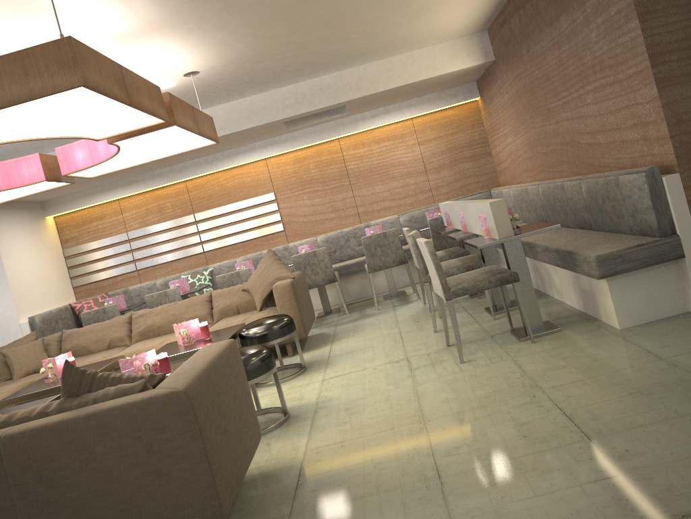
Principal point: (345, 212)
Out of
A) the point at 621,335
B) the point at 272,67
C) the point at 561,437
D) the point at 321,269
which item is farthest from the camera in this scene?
the point at 321,269

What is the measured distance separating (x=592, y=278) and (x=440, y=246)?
2767mm

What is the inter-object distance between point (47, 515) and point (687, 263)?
3.24 m

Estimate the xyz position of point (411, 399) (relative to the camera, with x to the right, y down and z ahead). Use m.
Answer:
(0.35, 1.00, 3.19)

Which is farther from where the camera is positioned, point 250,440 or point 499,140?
point 499,140

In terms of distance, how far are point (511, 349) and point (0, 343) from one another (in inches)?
219

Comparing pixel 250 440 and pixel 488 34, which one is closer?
pixel 250 440

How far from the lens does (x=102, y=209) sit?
25.3 ft

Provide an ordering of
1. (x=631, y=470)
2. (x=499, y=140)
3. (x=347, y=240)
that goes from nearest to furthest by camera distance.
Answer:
(x=631, y=470) → (x=499, y=140) → (x=347, y=240)

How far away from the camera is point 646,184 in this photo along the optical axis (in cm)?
330

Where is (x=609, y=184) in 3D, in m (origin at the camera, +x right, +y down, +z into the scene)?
(1.68, -0.18, 3.79)

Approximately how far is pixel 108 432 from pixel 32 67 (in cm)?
160

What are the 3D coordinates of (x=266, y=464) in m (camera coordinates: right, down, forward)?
(-0.37, 1.19, 2.83)

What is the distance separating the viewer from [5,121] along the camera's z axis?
9.39 feet

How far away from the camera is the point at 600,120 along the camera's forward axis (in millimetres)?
4098

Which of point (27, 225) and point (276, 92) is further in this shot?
point (27, 225)

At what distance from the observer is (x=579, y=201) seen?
14.4 ft

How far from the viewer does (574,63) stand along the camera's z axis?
14.0ft

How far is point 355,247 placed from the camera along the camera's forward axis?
7416mm

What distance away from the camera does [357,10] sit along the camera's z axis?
4.51 m

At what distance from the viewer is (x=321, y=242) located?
743 cm

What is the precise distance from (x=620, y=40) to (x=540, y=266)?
189 cm

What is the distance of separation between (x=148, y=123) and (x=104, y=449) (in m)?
2.18
